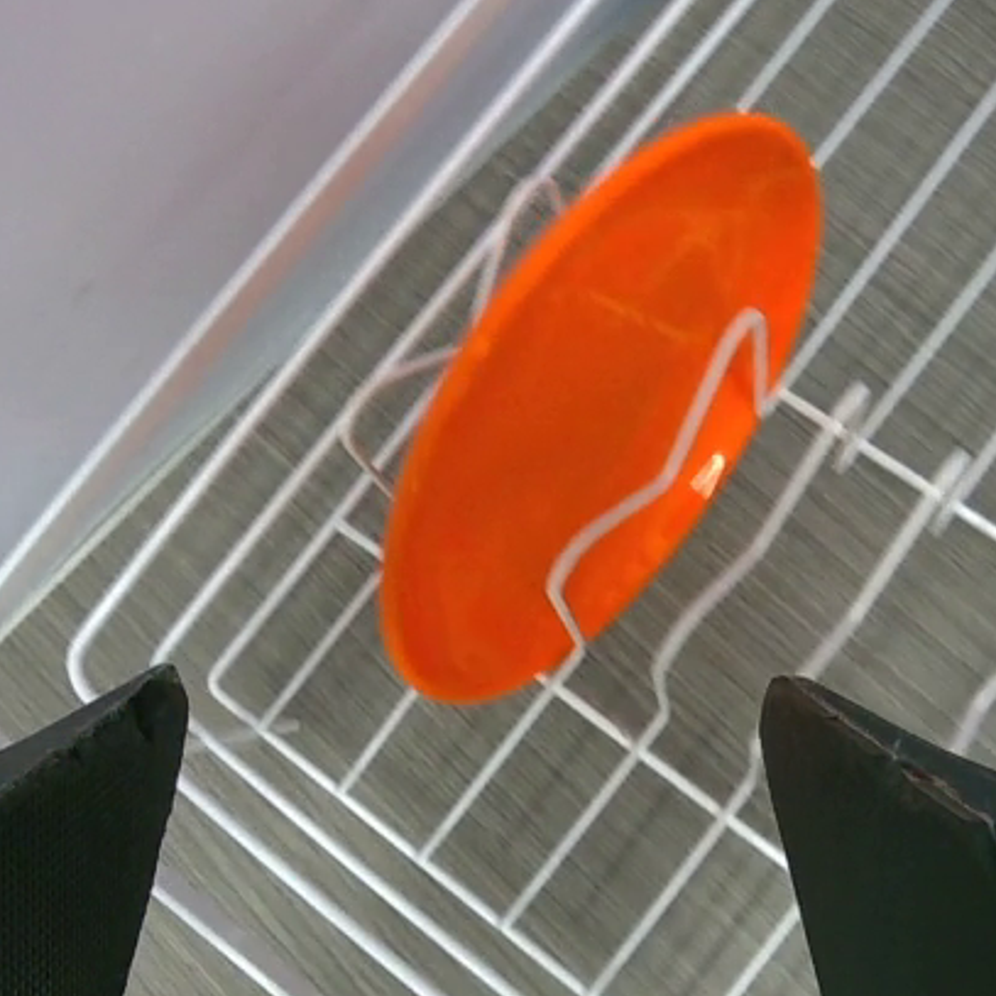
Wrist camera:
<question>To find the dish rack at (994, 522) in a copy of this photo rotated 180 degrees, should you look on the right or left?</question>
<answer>left</answer>
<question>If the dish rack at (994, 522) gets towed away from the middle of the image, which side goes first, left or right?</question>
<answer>right</answer>
